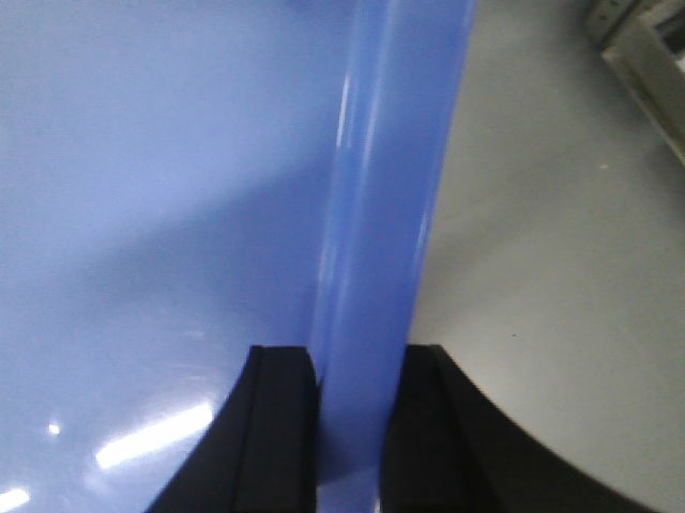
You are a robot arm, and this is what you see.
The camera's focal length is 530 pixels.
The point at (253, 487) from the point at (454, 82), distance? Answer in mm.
Somewhere around 73 mm.
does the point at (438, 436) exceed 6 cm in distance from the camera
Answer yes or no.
yes
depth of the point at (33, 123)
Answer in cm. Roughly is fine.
About 15 cm from the camera.
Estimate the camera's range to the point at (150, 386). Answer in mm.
153 mm.
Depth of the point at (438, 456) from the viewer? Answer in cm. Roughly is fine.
I'd estimate 8 cm.
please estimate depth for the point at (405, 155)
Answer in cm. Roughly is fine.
Looks like 9 cm.
